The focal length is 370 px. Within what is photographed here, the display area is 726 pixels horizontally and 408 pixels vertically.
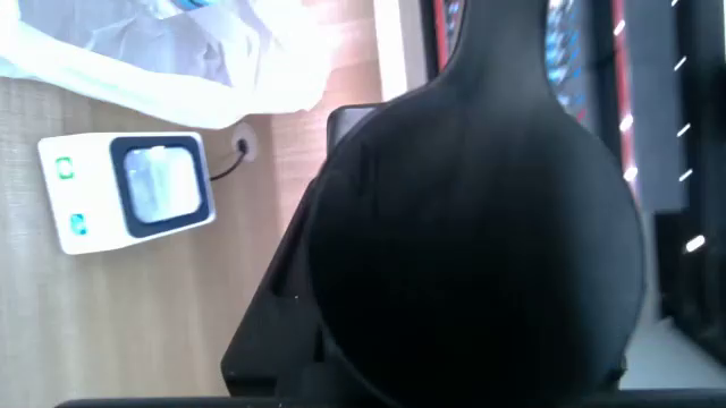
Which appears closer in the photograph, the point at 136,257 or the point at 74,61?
the point at 74,61

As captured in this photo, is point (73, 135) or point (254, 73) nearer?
point (73, 135)

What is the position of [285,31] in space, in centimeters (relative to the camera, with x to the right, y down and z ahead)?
(-8.8, -19.9, 42.6)

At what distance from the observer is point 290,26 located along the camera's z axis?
0.425m

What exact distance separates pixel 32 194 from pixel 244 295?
0.317 metres

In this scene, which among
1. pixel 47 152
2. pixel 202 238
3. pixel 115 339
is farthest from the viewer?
pixel 202 238

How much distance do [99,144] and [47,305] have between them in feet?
0.468

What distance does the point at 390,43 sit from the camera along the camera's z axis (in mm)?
372

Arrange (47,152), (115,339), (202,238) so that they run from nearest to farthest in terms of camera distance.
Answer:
(47,152)
(115,339)
(202,238)

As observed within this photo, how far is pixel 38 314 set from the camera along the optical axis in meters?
0.300

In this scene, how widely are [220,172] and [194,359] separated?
248 millimetres

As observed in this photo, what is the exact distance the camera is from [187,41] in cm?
42.9

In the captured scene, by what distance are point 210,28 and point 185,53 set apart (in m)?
0.043

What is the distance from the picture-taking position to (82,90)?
321mm

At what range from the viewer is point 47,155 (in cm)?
28.4

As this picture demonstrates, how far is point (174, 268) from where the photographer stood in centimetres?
43.6

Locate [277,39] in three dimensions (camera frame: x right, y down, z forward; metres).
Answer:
(-0.098, -0.192, 0.430)

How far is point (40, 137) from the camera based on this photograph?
299mm

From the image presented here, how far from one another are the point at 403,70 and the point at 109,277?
355 mm

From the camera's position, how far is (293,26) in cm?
42.5

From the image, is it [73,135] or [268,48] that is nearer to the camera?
[73,135]

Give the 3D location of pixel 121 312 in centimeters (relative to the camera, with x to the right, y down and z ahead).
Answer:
(-24.4, 11.2, 37.2)

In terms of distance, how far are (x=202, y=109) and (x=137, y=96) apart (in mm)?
68
